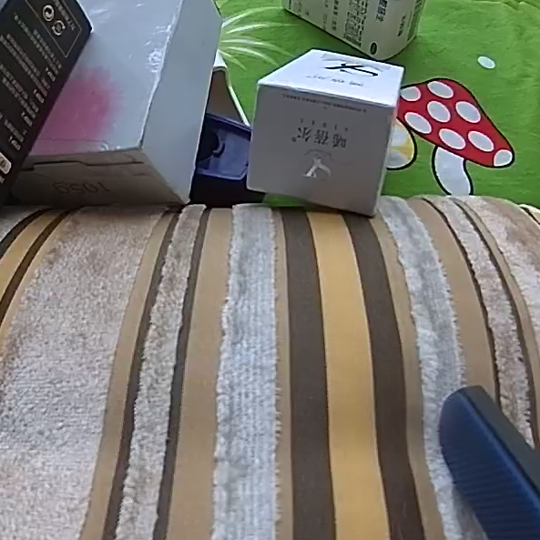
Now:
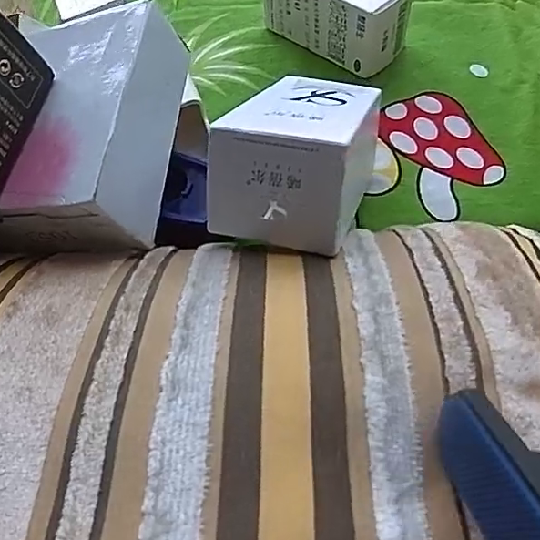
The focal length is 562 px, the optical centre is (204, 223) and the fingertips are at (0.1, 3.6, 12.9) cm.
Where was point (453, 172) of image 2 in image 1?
[466, 153]
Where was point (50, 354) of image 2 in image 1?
[101, 300]
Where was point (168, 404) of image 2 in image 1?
[233, 348]
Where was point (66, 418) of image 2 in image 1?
[125, 363]
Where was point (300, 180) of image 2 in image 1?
[346, 139]
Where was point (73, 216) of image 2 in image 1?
[114, 163]
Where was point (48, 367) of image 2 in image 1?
[100, 312]
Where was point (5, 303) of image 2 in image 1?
[43, 251]
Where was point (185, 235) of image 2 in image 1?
[218, 194]
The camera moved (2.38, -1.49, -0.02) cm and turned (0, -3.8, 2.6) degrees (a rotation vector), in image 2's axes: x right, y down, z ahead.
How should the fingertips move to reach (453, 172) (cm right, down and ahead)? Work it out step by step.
Match in image 1: (466, 153)
Lens distortion: too large to triangulate
Depth ≈ 22.4 cm
Right of the camera ≈ 10.7 cm
Down from the camera ≈ -2.2 cm
From the fingertips = (right, down, depth) − fingertips = (10.7, -2.2, 22.4) − (0.1, 3.6, 12.9) = (10.6, -5.8, 9.5) cm
Between the fingers? no
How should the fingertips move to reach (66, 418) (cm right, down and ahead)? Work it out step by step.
Match in image 1: (125, 363)
Lens distortion: too large to triangulate
Depth ≈ 11.1 cm
Right of the camera ≈ -2.9 cm
Down from the camera ≈ 4.1 cm
From the fingertips = (right, down, depth) − fingertips = (-2.9, 4.1, 11.1) − (0.1, 3.6, 12.9) = (-3.0, 0.5, -1.8) cm
Between the fingers? maybe
